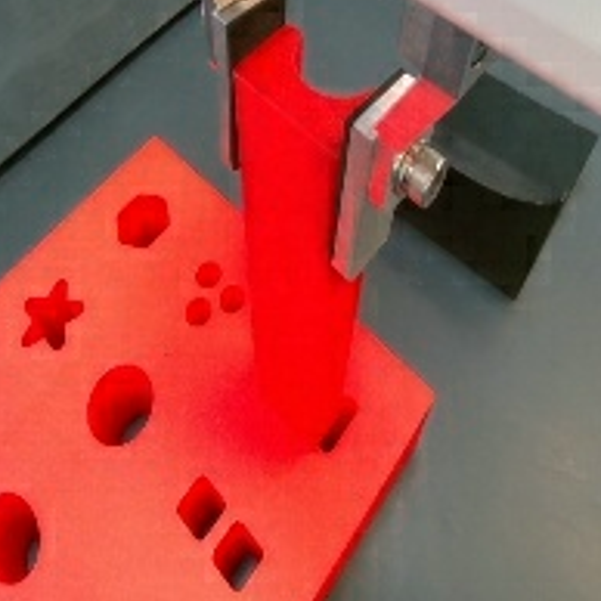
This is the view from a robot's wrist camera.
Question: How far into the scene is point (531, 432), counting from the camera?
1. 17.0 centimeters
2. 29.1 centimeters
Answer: 2

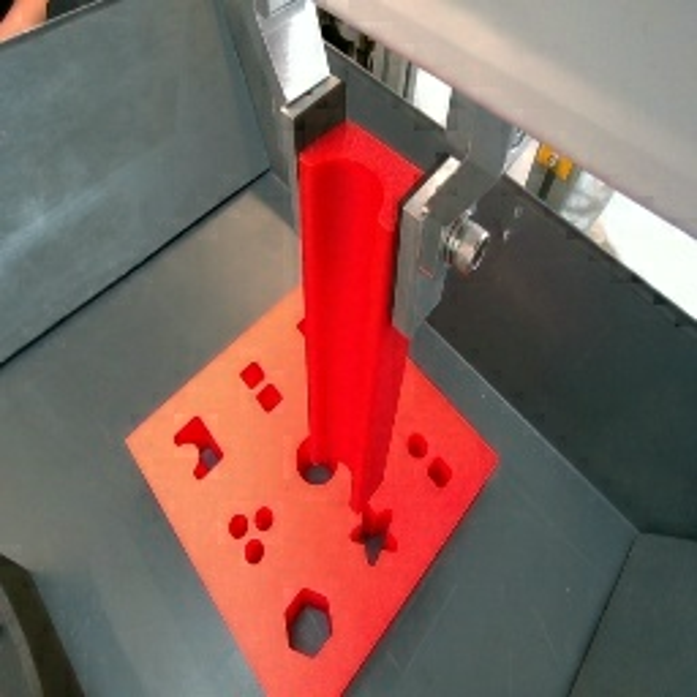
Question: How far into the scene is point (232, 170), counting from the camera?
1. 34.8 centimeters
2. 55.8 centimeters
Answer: 2

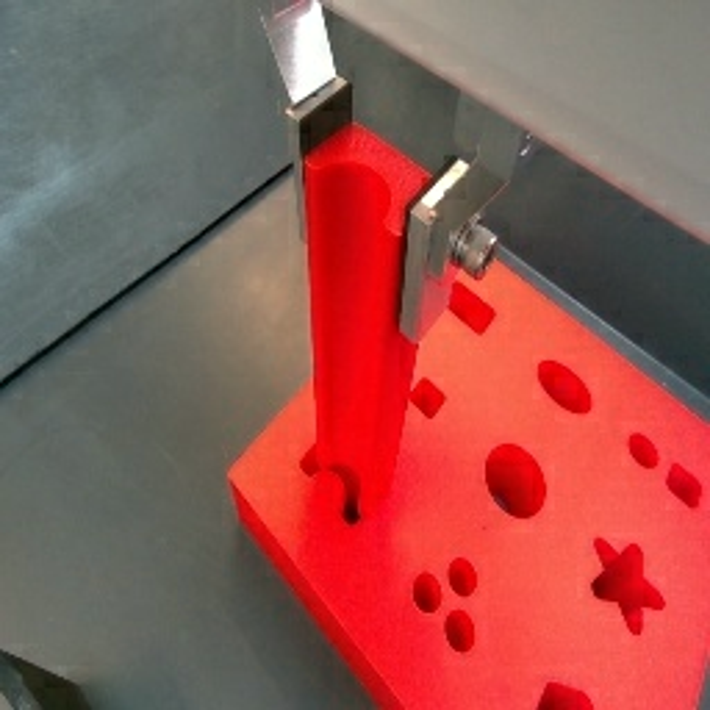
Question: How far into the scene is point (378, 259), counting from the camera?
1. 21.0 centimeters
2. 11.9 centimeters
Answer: 2

